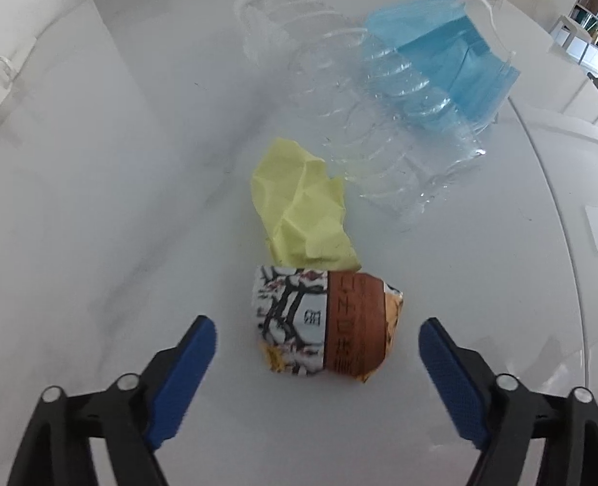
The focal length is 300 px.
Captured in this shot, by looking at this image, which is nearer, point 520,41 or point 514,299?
point 514,299

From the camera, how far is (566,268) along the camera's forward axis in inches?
5.33

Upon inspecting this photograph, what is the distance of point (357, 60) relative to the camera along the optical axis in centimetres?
12.1

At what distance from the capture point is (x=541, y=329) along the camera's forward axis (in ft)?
0.410

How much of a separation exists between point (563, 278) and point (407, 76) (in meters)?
0.158

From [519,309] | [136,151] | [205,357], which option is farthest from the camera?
[136,151]

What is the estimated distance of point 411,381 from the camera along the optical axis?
0.404 ft

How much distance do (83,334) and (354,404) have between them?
15.7cm

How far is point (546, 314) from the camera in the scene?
0.127 meters

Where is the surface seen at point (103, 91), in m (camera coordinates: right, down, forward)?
(-0.189, -0.144, 0.210)

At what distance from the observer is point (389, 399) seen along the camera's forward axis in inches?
4.77

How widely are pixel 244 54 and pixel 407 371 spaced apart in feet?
0.826

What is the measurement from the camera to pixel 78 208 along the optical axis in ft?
0.544

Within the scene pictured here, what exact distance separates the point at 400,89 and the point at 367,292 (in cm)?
9.1

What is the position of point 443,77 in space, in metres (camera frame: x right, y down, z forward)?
(0.087, -0.103, 0.146)

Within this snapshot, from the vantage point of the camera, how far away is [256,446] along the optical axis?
4.57 inches

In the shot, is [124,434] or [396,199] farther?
[396,199]

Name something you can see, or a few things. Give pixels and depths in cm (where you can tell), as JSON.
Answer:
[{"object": "blue face mask", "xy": [447, 53], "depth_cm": 13.8}, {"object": "crushed clear plastic bottle", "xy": [360, 116]}, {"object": "round white table", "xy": [80, 174], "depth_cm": 17.6}, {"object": "crumpled printed wrapper", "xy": [350, 324], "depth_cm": 11.3}, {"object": "crumpled yellow paper", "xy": [302, 210], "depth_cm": 13.1}]
